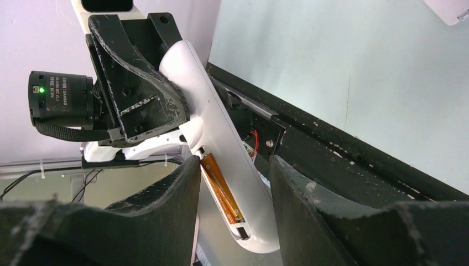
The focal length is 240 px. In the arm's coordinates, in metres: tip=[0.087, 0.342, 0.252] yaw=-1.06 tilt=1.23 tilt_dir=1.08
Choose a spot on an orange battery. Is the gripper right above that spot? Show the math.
Orange battery: at (219, 185)
Going straight down, the gripper lands at: (235, 161)
Offset right in the picture ≈ -0.002 m
Offset up in the picture ≈ -0.015 m
Picture right, in the arm's axes = (cos(yaw), sin(yaw)) = (cos(-1.06), sin(-1.06)) = (0.489, -0.872)
Picture up, in the arm's axes = (-sin(yaw), cos(yaw)) = (0.872, 0.489)
Move = offset right · picture right + offset up · picture up = -0.002 · (0.489, -0.872) + (-0.015) · (0.872, 0.489) = (-0.014, -0.006) m
Target = tip + move = (0.087, 0.342) + (-0.014, -0.006) = (0.073, 0.336) m
Length of the move = √((-0.014)² + (-0.006)²) = 0.015 m
Lined up (within 0.02 m)? 0.015 < 0.02, so yes
